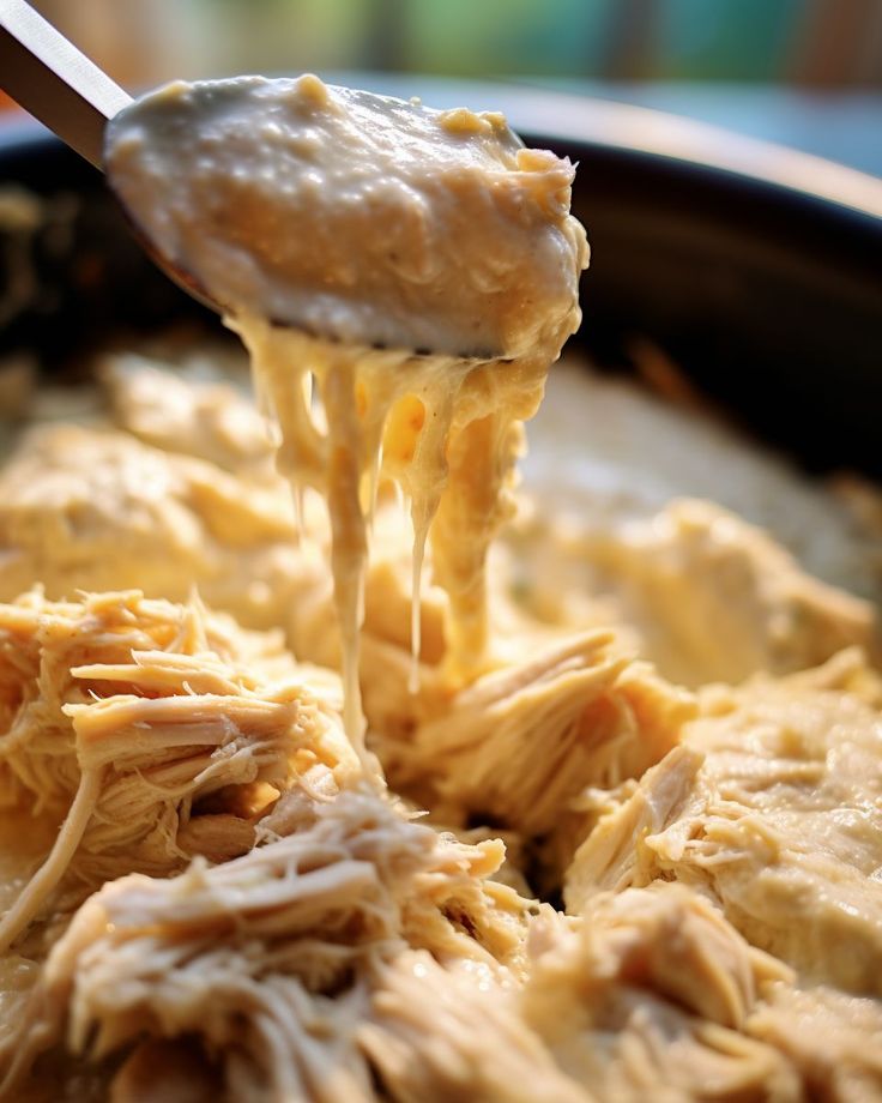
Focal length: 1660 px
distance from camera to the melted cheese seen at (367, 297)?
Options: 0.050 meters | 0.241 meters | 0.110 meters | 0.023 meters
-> 0.241 meters
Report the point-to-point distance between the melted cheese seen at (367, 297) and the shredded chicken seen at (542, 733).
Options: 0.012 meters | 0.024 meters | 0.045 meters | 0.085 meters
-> 0.085 meters
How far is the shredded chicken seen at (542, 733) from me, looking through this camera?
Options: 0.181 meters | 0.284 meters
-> 0.284 meters
